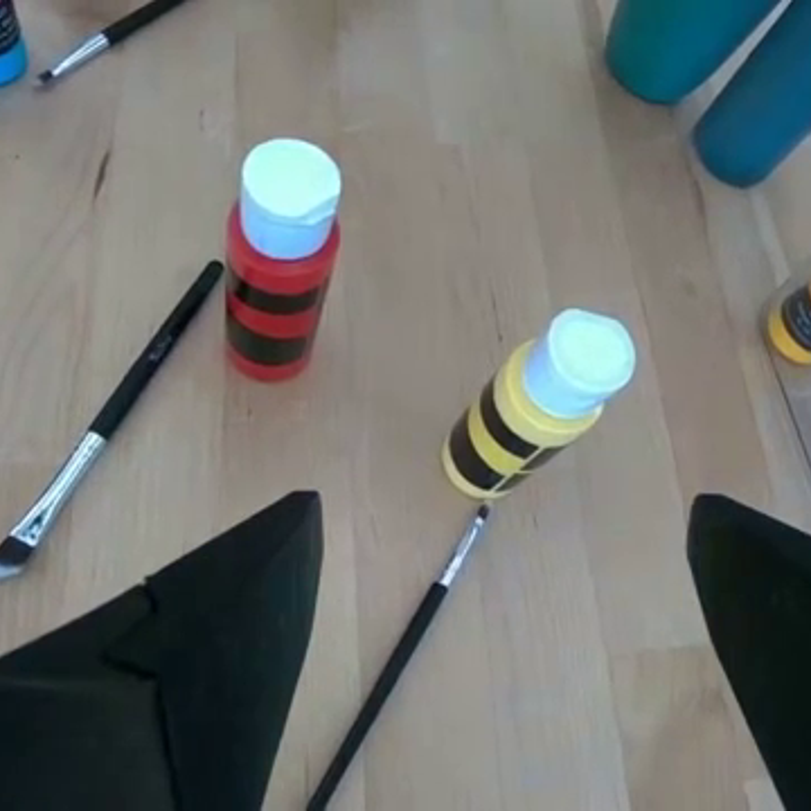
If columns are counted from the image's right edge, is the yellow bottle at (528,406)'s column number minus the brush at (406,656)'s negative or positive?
negative
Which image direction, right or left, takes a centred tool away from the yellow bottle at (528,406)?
left
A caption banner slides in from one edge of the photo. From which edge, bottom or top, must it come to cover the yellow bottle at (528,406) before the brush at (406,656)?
top
